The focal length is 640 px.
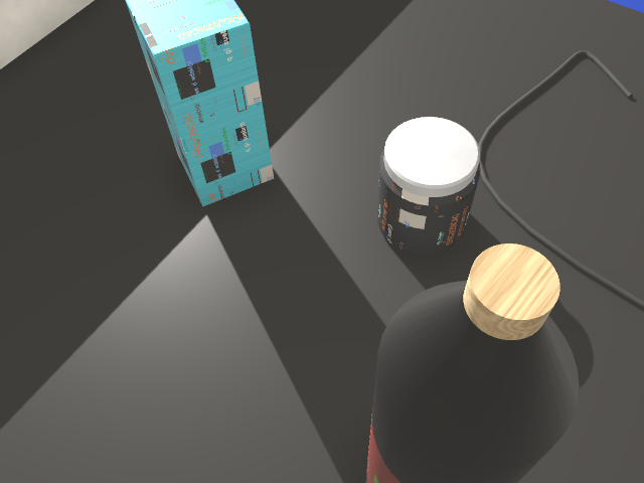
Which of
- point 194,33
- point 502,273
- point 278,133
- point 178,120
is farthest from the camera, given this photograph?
point 278,133

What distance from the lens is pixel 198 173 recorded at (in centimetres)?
58.7

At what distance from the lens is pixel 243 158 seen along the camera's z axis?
0.60 meters

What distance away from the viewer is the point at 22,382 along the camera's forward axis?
0.53 meters

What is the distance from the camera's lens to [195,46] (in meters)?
0.48

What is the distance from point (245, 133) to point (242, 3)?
0.30 meters

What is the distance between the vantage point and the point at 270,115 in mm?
692

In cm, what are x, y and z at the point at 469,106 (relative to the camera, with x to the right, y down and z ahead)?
(15.9, -14.6, 68.8)

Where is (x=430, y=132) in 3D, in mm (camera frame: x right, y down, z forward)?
(91, -92, 536)

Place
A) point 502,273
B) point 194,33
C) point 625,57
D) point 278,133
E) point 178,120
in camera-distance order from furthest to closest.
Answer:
1. point 625,57
2. point 278,133
3. point 178,120
4. point 194,33
5. point 502,273

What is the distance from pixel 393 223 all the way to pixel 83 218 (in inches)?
11.96

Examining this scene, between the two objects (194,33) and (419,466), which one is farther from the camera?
(194,33)

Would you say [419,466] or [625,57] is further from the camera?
[625,57]

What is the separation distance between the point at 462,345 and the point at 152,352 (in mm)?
369

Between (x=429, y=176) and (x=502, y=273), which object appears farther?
(x=429, y=176)

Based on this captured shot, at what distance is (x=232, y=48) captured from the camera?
19.54 inches

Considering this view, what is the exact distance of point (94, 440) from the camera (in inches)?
19.91

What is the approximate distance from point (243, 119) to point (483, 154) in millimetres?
252

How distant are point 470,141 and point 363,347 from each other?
0.637 ft

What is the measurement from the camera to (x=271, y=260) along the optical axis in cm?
59.1

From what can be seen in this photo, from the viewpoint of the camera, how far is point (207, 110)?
0.53 metres

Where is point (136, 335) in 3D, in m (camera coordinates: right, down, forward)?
(-0.161, 0.082, 0.554)

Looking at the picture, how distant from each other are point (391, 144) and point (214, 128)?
0.15m
